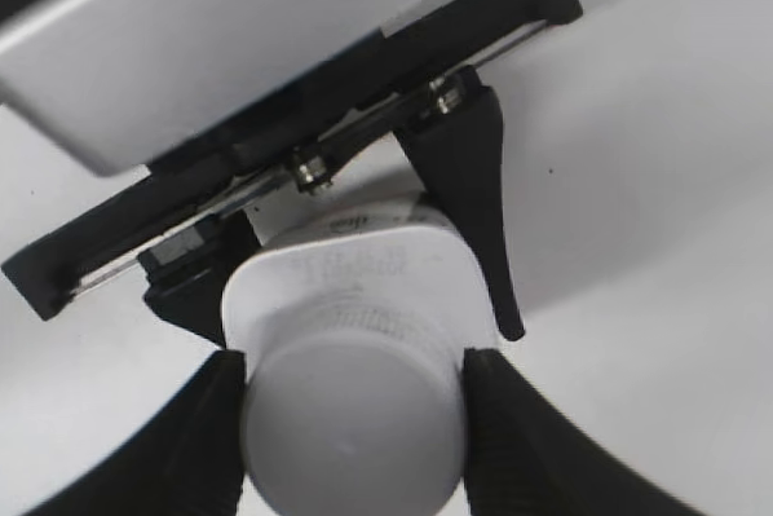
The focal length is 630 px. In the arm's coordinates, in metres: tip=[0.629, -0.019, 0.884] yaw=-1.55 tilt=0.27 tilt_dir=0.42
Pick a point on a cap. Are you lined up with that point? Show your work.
Cap: at (353, 441)
Going straight down, the gripper lands at: (356, 397)
Offset right in the picture ≈ 0.001 m
Offset up in the picture ≈ 0.001 m
Picture right, in the arm's axes = (cos(yaw), sin(yaw)) = (cos(-1.55), sin(-1.55)) = (0.021, -1.000)
Picture up, in the arm's axes = (-sin(yaw), cos(yaw)) = (1.000, 0.021)
Move = offset right * picture right + offset up * picture up = 0.001 * (0.021, -1.000) + 0.001 * (1.000, 0.021) = (0.001, -0.001) m
New position = tip + move = (0.629, -0.019) + (0.001, -0.001) = (0.630, -0.020) m
Length of the move = sqrt(0.001^2 + (-0.001)^2) = 0.001 m
Lined up (within 0.02 m)? 0.001 < 0.02, so yes
